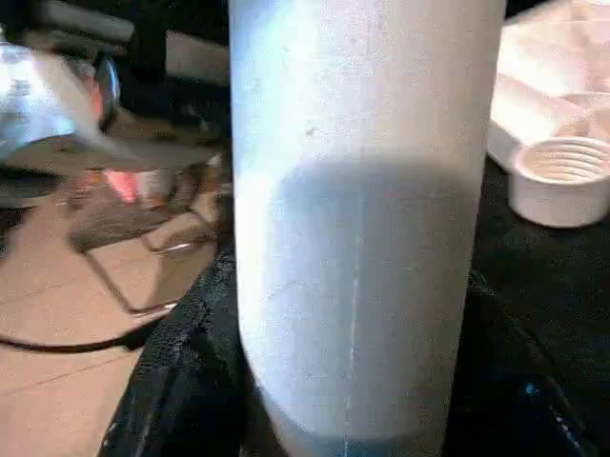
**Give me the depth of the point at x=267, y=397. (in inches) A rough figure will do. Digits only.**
3

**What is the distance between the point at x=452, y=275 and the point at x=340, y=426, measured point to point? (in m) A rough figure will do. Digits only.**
0.03

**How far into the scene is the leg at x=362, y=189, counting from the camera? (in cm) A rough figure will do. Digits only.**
6

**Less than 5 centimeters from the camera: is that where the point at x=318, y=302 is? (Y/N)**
N

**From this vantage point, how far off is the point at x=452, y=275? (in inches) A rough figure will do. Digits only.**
3

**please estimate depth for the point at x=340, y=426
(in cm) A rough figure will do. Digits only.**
7

